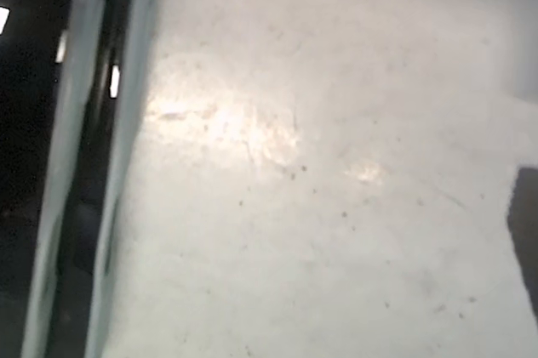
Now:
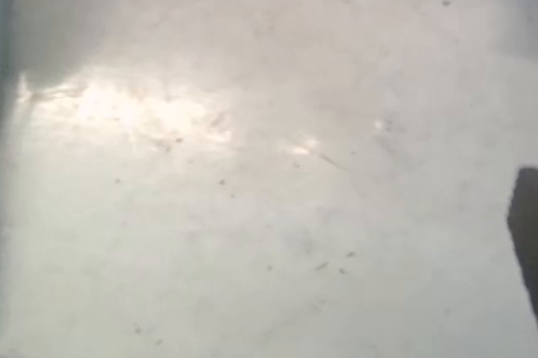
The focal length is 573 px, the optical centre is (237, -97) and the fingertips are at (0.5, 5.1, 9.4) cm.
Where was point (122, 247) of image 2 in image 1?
[240, 269]
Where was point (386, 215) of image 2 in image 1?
[512, 263]
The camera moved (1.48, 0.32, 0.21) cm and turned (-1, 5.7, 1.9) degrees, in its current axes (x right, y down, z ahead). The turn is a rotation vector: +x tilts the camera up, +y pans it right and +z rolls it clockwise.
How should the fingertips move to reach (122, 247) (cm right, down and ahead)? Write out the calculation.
Same point in image 1: (240, 269)
Lens distortion: small
Without the rotation = (240, 269) rotated by (1, -5.7, -1.9) degrees = (195, 257)
Disparity in x = 195 − 122 = 73 px
Pixels from centre = 195 − 237 = -42 px
Depth = (focal length × move right − pixels from centre × move ahead) ÷ disparity = (573 × 1.48 − (-42) × 0.21) ÷ 73 = (848.04 − (-8.82)) ÷ 73 = 856.86 ÷ 73 = 11.7 cm
Right of the camera ≈ -2.4 cm
Down from the camera ≈ 6.6 cm
Offset = (right, down, depth) − fingertips = (-2.4, 6.6, 11.7) − (0.5, 5.1, 9.4) = (-2.9, 1.5, 2.3) cm
Between the fingers? no
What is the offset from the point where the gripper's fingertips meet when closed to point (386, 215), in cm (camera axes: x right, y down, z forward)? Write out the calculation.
Same point in image 1: (512, 263)
Lens distortion: small
Without the rotation = (512, 263) rotated by (1, -5.7, -1.9) degrees = (453, 227)
Disparity in x = 453 − 386 = 67 px
Pixels from centre = 453 − 237 = 216 px
Depth = (focal length × move right − pixels from centre × move ahead) ÷ disparity = (573 × 1.48 − 216 × 0.21) ÷ 67 = (848.04 − 45.36) ÷ 67 = 802.68 ÷ 67 = 12.0 cm
Right of the camera ≈ 3.1 cm
Down from the camera ≈ 6.1 cm
Offset = (right, down, depth) − fingertips = (3.1, 6.1, 12.0) − (0.5, 5.1, 9.4) = (2.6, 1.0, 2.6) cm
Between the fingers? no
